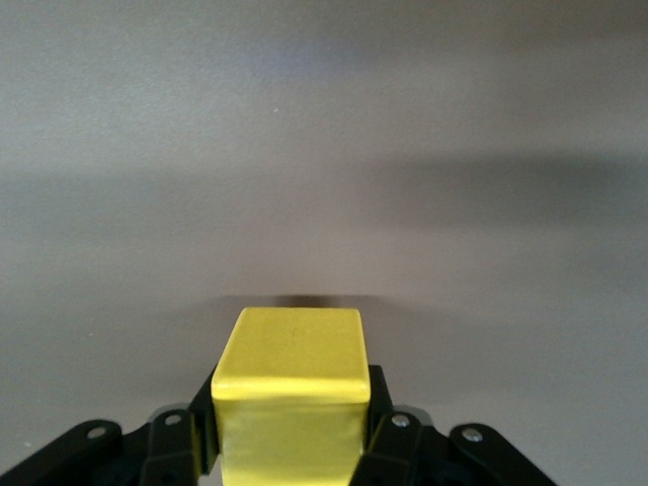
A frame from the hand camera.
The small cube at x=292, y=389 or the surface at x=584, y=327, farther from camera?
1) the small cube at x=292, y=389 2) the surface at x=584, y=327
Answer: 2
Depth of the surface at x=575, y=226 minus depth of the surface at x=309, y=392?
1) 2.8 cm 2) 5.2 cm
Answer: 2
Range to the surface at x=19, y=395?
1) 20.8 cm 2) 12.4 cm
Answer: 1
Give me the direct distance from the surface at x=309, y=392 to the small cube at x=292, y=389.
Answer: 0.5 cm.
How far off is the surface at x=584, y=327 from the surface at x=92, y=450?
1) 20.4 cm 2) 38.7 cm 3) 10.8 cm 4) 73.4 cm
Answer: 1
